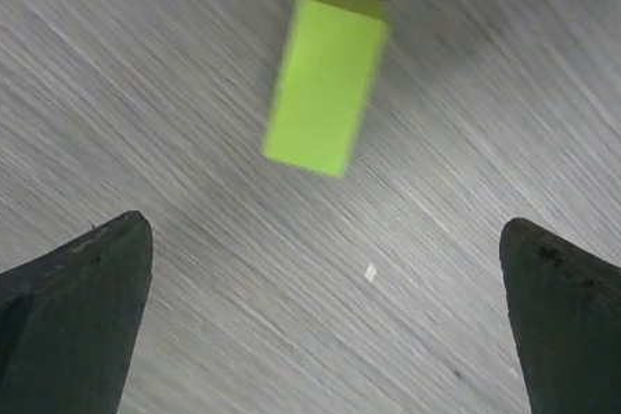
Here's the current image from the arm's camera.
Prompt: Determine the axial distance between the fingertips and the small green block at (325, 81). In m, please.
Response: 0.043

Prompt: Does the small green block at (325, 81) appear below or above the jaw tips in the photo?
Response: above

